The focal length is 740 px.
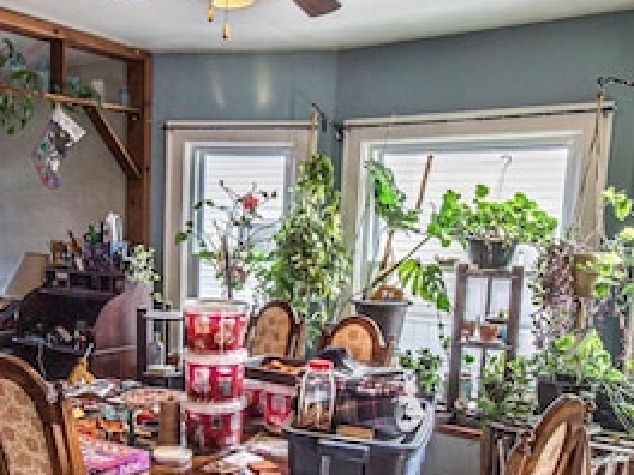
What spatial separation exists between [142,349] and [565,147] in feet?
7.94

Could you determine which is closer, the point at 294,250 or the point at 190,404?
the point at 190,404

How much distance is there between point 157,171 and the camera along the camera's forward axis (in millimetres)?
5081

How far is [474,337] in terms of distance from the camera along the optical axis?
3586 millimetres

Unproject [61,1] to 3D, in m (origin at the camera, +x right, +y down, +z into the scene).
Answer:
(-1.38, -1.24, 4.11)

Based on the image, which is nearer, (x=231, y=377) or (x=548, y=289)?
(x=231, y=377)

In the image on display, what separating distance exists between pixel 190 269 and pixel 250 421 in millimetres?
2477

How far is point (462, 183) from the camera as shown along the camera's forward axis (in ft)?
13.8

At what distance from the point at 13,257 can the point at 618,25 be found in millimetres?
4570

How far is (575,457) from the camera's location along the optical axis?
177 centimetres

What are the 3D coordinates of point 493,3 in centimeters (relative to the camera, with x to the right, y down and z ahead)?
(82, -108, 375)

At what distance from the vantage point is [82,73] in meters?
5.46

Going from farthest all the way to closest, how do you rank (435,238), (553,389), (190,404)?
(435,238)
(553,389)
(190,404)

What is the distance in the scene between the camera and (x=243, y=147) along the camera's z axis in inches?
193

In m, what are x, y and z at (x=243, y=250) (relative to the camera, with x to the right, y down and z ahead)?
(-0.45, 0.09, 4.50)

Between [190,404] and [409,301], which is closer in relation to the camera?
[190,404]

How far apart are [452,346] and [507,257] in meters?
0.50

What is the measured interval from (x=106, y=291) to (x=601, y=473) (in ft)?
10.2

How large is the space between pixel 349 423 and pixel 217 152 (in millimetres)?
3338

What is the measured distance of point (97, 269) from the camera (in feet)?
15.5

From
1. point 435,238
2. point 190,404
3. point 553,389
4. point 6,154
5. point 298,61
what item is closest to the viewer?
point 190,404

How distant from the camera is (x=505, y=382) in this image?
340cm

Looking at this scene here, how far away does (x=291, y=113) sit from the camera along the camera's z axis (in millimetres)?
4745
